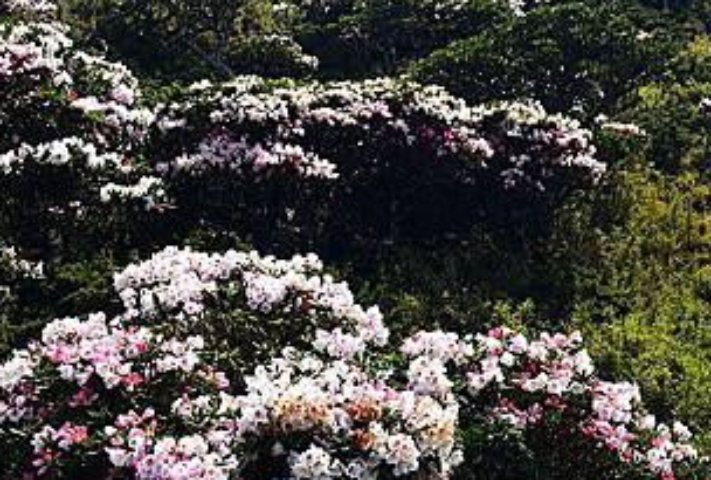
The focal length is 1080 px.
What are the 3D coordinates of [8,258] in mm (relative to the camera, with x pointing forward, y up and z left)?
(7781, -139, 2534)

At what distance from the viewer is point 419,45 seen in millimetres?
15949

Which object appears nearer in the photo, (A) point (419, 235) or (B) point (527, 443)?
(B) point (527, 443)

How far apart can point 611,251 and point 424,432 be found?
6.33m

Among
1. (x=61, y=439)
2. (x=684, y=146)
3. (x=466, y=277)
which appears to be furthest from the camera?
(x=684, y=146)

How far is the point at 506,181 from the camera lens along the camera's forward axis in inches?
404

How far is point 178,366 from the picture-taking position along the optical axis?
191 inches

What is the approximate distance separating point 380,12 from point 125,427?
12.5 metres

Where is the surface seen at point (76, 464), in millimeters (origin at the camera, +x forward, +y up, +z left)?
(4389, -905, 1131)

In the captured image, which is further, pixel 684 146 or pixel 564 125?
pixel 684 146

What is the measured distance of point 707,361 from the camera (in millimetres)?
8436

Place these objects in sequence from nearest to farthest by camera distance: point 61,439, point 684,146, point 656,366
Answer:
point 61,439 → point 656,366 → point 684,146

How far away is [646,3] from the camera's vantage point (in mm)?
20217

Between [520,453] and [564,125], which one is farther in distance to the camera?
[564,125]

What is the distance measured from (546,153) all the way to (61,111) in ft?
15.0

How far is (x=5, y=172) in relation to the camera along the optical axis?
27.8 feet

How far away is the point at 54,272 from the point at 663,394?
4455 mm

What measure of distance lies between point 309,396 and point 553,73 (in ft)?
33.8

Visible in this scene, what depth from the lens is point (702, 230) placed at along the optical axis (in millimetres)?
10879

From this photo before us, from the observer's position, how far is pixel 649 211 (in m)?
11.1

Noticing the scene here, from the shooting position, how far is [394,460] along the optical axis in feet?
13.8

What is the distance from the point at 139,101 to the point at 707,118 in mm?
7382

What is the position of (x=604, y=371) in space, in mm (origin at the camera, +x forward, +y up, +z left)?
(7982, -931, -1783)
